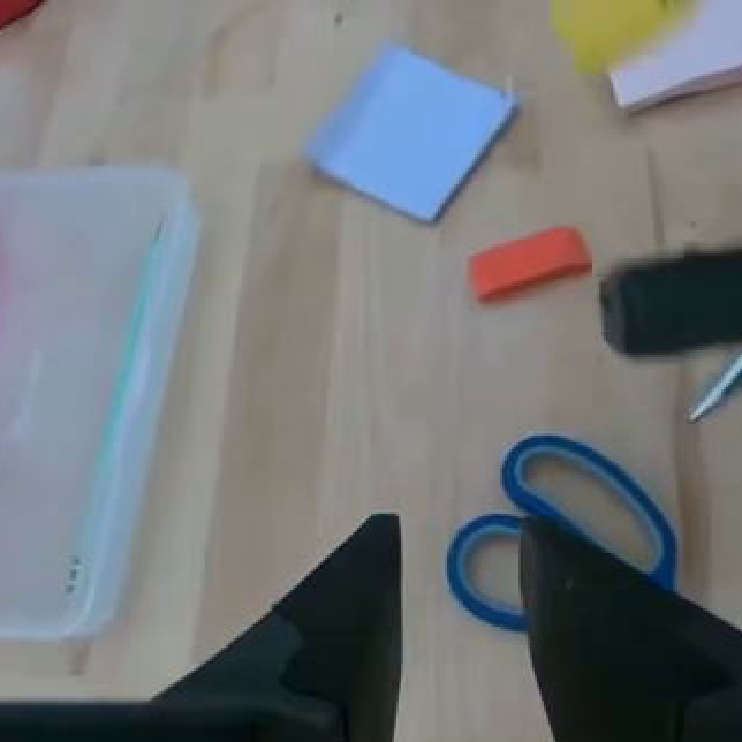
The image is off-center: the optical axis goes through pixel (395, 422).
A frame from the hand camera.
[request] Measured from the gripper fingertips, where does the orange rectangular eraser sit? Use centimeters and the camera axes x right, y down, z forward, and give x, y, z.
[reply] 5.3, -8.8, 20.5
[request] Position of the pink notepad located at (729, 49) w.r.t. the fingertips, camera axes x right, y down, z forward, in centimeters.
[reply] 13.7, -18.2, 21.5
